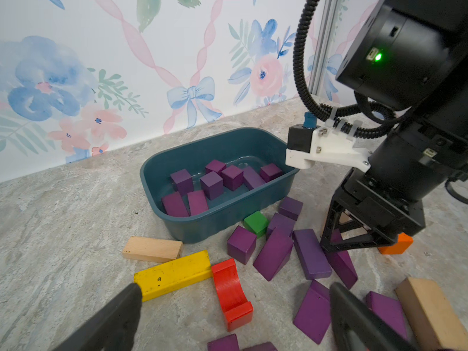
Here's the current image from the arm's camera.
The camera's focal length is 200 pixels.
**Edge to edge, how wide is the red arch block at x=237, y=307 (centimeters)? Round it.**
~3 cm

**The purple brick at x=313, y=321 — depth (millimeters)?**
~200 mm

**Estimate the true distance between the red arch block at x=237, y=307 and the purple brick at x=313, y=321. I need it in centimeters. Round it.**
~8 cm

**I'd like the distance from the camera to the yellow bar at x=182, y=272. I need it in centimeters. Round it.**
~23 cm

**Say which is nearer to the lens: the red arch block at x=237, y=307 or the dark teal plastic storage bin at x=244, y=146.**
The red arch block

